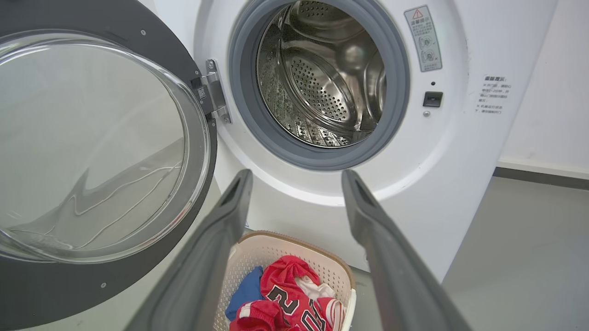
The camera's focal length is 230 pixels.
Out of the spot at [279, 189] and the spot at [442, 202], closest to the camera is the spot at [442, 202].
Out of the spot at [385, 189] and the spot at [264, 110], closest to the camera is the spot at [385, 189].
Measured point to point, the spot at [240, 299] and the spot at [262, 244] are thirteen centimetres apart.
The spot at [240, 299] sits fifty-two centimetres from the camera.
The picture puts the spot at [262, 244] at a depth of fifty-nine centimetres.
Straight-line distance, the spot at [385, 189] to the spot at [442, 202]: nine centimetres.
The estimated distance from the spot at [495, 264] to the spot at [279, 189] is sixty-one centimetres.
